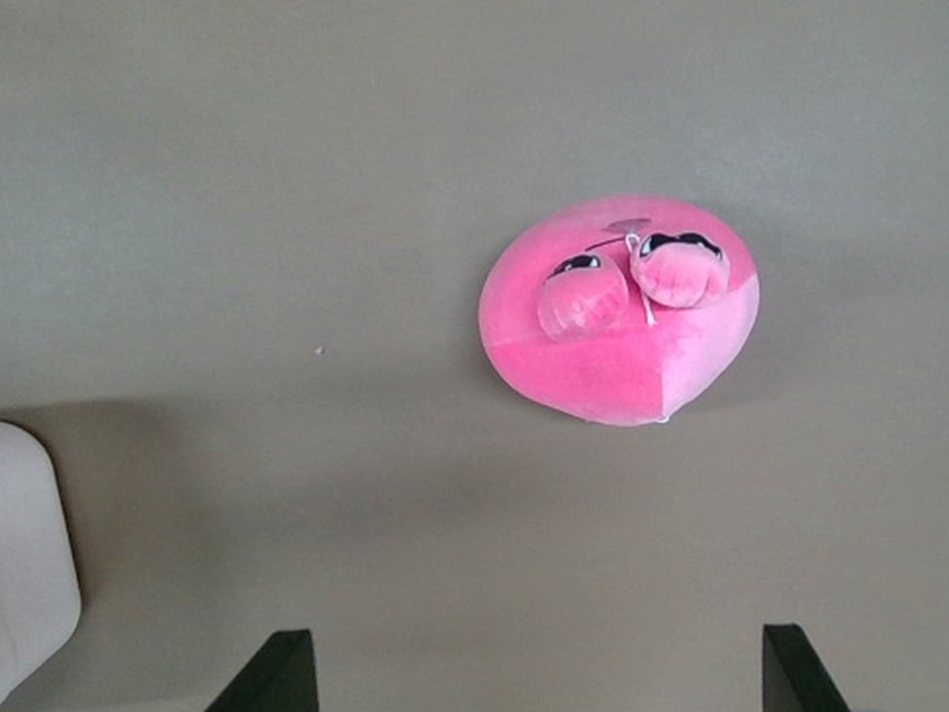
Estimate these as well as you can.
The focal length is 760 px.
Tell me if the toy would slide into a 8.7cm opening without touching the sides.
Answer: No.
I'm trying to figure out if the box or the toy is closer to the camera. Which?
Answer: The toy is closer to the camera.
